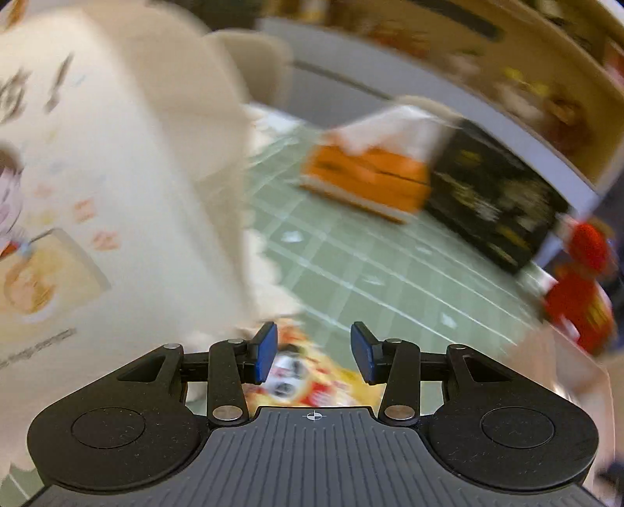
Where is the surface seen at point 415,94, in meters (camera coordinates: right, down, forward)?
(0.400, -0.638, 0.962)

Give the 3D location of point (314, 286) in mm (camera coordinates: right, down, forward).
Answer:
(1, 28, 280)

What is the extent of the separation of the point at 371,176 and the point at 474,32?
1.22m

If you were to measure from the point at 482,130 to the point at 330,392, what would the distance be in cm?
39.2

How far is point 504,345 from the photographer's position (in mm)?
299

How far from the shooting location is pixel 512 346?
0.30 m

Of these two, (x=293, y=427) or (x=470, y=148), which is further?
(x=470, y=148)

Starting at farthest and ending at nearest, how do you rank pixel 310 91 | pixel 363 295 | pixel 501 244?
1. pixel 310 91
2. pixel 501 244
3. pixel 363 295

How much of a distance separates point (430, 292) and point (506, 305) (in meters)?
0.15

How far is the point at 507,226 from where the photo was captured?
37.7cm

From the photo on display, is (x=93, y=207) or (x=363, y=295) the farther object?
(x=363, y=295)

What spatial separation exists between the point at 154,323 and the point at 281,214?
203mm

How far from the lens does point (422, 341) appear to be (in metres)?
0.27

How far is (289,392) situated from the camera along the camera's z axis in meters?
0.18

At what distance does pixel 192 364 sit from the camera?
87mm

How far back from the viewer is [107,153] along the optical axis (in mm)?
127

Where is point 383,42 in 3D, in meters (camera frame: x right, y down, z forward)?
(0.318, -0.959, 1.013)

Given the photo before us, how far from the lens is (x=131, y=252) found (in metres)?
0.15

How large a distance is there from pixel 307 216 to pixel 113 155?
0.789 feet

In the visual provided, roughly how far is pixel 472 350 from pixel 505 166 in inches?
15.02

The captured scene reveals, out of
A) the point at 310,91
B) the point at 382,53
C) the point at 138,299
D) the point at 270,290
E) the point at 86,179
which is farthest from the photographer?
the point at 310,91

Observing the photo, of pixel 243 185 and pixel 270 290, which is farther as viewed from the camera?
pixel 243 185

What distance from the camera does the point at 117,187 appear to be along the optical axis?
13.6cm
